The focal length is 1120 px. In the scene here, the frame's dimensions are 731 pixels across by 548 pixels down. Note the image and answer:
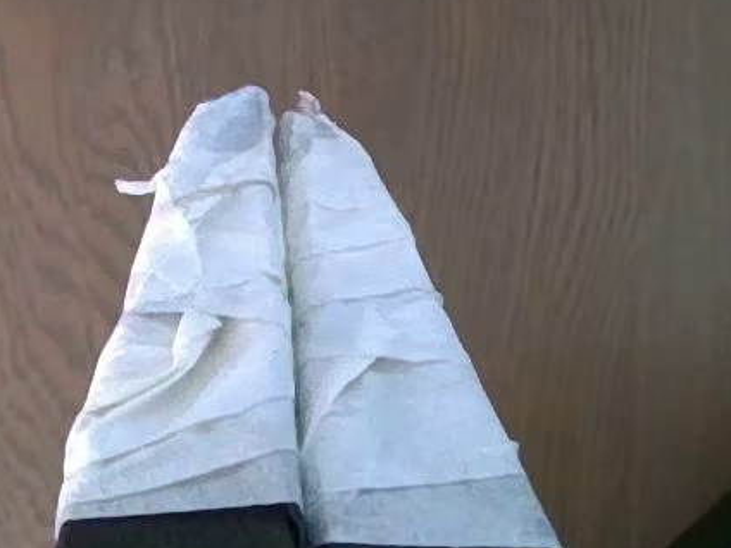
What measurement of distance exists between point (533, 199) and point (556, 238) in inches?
1.03

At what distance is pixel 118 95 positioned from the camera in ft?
2.077

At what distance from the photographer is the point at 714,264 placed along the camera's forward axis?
694mm

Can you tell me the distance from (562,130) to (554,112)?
1.1cm

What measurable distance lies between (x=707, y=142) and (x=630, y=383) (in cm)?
14.7

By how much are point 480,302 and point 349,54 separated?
0.533 ft

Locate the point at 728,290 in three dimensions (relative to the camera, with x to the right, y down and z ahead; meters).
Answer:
(0.203, 0.008, 0.696)

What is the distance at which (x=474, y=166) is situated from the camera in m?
0.670

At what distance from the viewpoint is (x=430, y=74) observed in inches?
26.09

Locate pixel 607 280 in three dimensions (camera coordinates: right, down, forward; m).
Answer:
(0.135, 0.002, 0.685)

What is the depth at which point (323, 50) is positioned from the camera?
0.652 meters

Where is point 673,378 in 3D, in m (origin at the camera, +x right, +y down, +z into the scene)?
(0.171, 0.058, 0.694)

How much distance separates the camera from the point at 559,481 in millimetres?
689

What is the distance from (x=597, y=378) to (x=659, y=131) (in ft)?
0.482

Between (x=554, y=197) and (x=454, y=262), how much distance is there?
0.227 ft

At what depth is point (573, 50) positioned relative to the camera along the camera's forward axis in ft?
2.214

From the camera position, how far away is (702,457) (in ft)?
2.295

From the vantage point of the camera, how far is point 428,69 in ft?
2.172
